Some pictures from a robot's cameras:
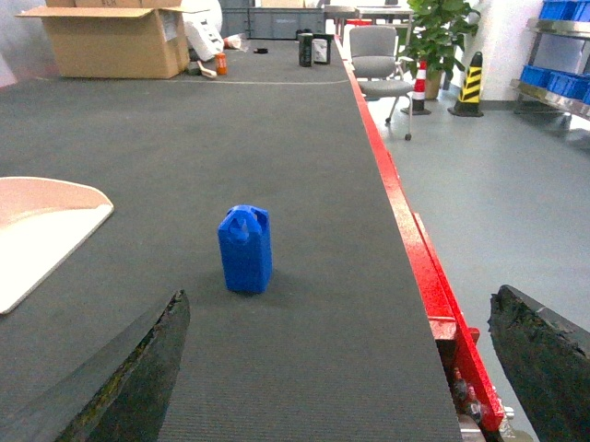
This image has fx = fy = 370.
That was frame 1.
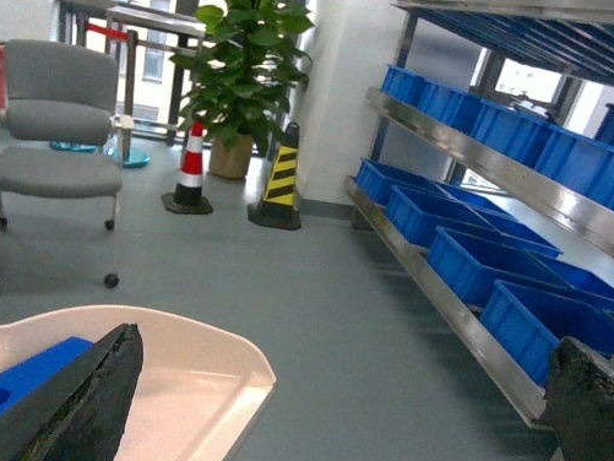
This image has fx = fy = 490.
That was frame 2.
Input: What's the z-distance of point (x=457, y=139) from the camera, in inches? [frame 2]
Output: Around 77.1 inches.
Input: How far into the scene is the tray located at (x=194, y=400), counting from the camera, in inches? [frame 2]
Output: Around 13.9 inches.
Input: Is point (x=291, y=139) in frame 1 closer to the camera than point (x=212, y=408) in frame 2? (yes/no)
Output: No.
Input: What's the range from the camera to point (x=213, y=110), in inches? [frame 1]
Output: Around 41.8 inches.
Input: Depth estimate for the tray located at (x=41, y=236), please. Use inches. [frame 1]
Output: Around 19.9 inches.
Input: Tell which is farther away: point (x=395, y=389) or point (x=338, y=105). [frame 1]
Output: Point (x=338, y=105).
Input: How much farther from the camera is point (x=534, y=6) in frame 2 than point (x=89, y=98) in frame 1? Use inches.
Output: 16.2 inches.
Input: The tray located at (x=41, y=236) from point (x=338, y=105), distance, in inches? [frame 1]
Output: Around 33.4 inches.
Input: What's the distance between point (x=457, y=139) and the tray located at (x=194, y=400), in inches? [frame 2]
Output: Around 71.3 inches.
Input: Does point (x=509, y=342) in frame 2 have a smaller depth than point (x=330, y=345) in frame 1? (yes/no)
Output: No.
